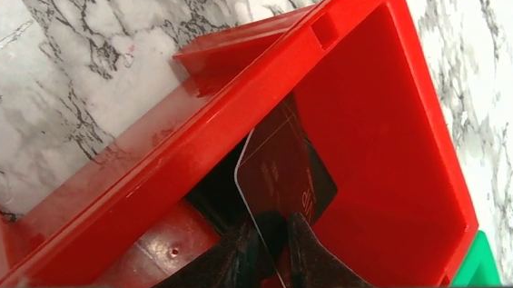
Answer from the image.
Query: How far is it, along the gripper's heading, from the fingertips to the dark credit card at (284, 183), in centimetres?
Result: approximately 0.6 cm
